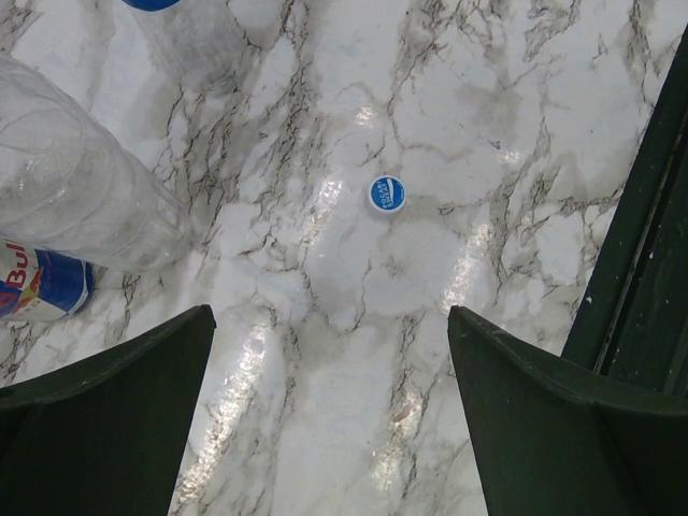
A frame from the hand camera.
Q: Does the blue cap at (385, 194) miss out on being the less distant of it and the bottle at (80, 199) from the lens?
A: yes
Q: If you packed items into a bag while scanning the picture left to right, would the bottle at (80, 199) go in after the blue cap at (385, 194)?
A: no
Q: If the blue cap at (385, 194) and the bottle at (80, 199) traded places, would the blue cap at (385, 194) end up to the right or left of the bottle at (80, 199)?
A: left
